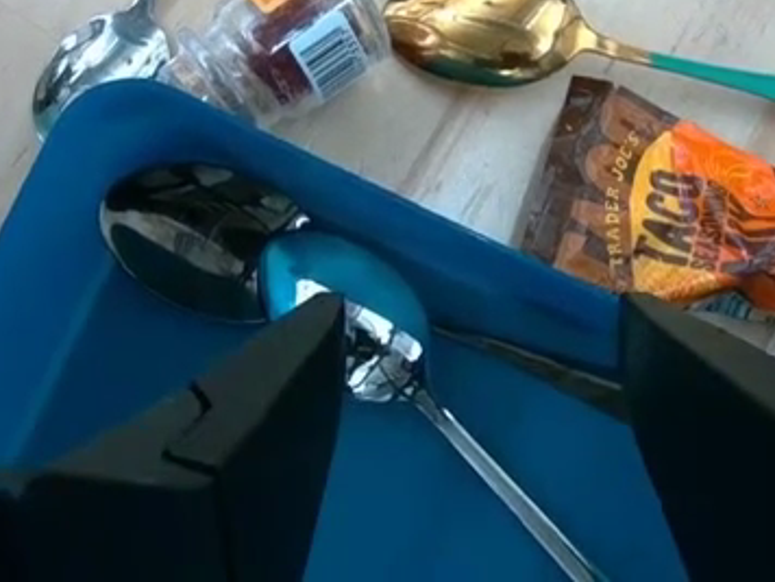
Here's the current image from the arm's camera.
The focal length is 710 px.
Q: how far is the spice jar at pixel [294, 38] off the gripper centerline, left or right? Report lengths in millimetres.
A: left: 46 mm
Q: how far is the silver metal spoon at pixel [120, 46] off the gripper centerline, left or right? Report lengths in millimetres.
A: left: 99 mm
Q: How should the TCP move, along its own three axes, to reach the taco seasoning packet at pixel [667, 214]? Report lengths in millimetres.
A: right: 70 mm, down: 30 mm, forward: 121 mm
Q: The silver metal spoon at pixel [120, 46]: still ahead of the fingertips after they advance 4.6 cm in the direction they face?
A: yes
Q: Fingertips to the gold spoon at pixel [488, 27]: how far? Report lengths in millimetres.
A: approx. 142 mm
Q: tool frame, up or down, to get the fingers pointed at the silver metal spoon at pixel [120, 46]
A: up
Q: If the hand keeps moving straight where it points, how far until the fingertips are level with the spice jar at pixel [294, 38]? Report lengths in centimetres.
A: approx. 9.9 cm
